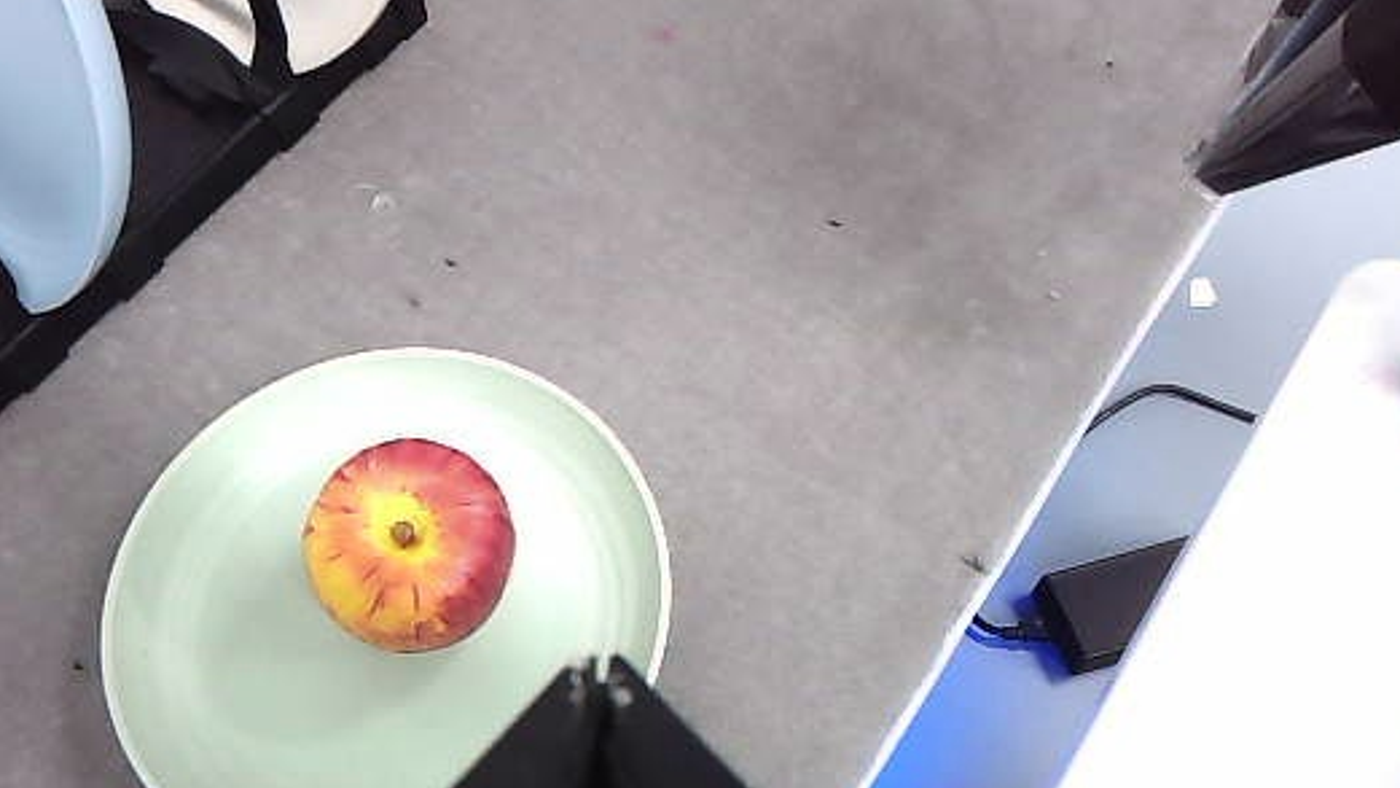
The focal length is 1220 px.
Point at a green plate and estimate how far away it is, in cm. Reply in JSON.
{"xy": [240, 689], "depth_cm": 44.3}
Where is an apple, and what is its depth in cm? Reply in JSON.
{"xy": [409, 541], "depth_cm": 39.7}
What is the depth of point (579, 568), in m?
0.453
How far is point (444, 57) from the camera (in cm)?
58.6
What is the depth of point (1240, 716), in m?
0.415
